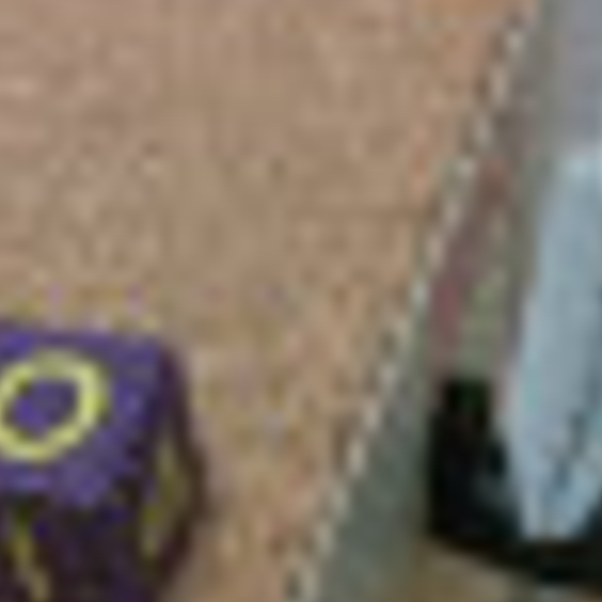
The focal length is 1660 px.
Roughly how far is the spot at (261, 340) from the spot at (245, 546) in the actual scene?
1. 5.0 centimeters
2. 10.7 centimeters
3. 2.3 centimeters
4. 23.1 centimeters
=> 1. 5.0 centimeters
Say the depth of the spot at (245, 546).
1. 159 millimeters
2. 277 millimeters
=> 2. 277 millimeters
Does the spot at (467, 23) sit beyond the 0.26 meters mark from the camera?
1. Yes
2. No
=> 1. Yes
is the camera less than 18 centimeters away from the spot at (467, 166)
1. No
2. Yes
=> 1. No
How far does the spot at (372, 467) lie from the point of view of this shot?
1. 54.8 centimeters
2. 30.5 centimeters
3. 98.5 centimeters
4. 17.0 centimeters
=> 2. 30.5 centimeters
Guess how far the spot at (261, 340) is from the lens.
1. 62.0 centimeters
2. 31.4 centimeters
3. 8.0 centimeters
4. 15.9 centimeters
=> 2. 31.4 centimeters
